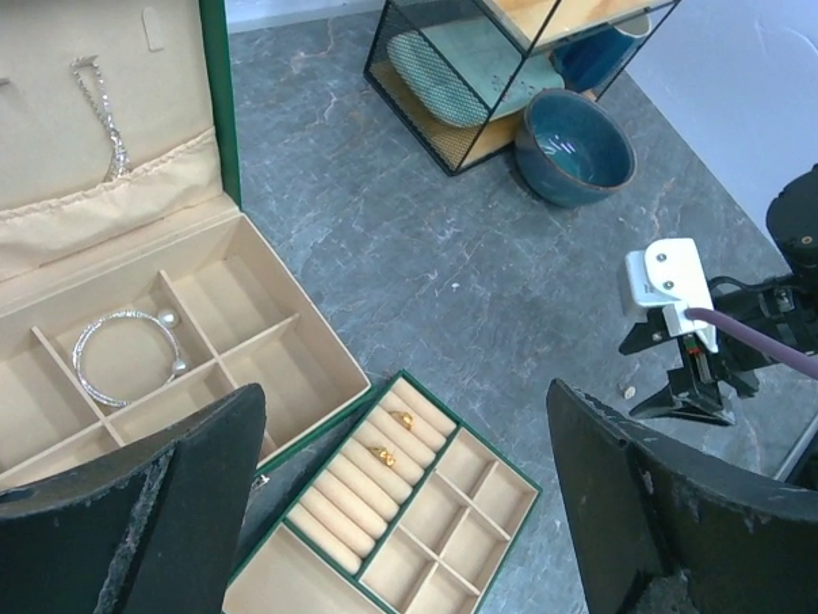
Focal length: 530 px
[request] the depth at the jewelry box at column 385, row 556 in cm?
[reply] 38.7 centimeters.
[request] The jewelry box at column 385, row 556, left of the hand or right of it?
[reply] Left.
